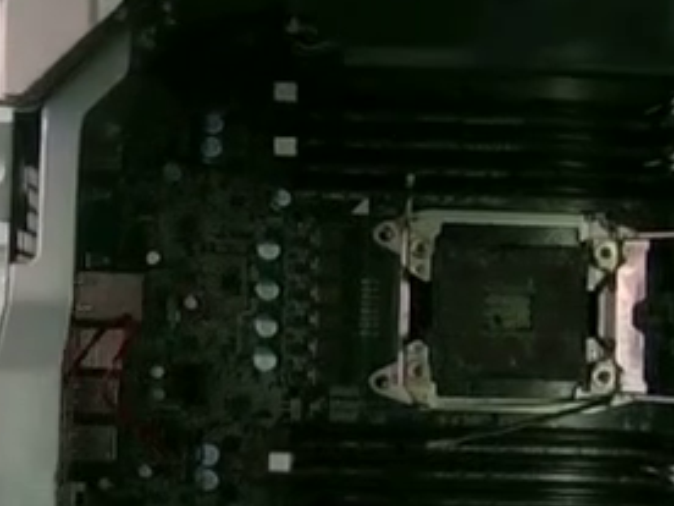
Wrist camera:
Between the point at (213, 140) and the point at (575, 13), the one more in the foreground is the point at (575, 13).
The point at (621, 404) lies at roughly 39 cm from the camera.
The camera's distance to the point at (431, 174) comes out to 38 cm.
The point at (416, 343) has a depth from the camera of 37 cm.
